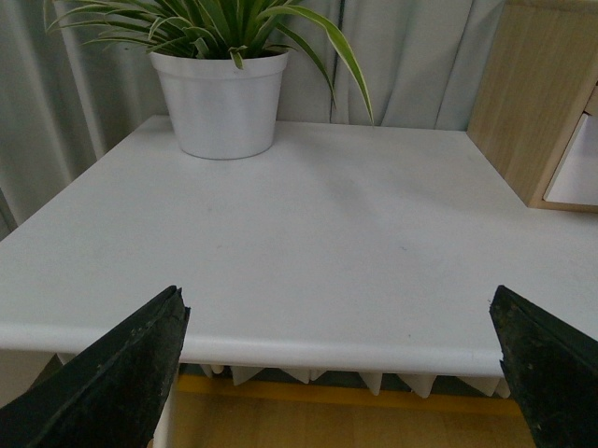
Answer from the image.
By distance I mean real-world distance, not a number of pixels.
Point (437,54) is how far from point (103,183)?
51.5 centimeters
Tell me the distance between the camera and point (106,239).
35.7 centimeters
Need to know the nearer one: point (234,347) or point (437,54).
point (234,347)
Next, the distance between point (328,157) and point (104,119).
36.9 centimeters
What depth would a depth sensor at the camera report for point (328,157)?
53.8 centimeters
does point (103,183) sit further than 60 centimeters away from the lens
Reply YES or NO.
NO
